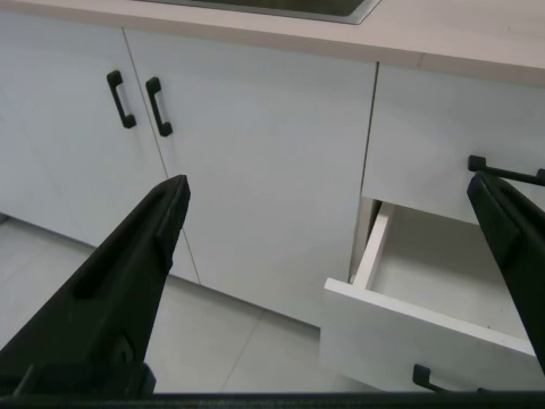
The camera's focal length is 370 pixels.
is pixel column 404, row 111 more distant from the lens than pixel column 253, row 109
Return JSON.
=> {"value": false}
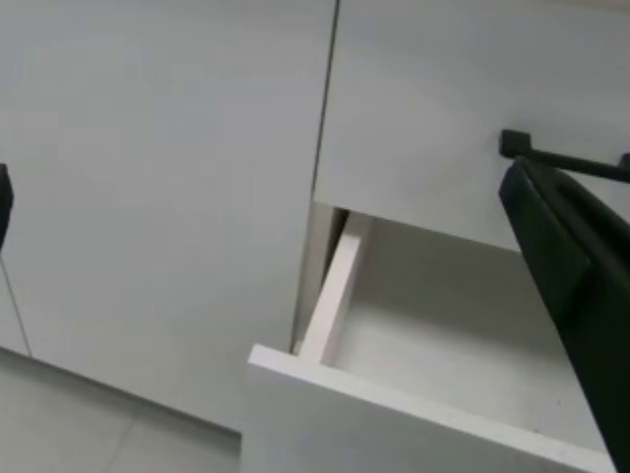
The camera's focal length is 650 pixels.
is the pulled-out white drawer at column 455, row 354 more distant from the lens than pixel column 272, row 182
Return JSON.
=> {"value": true}
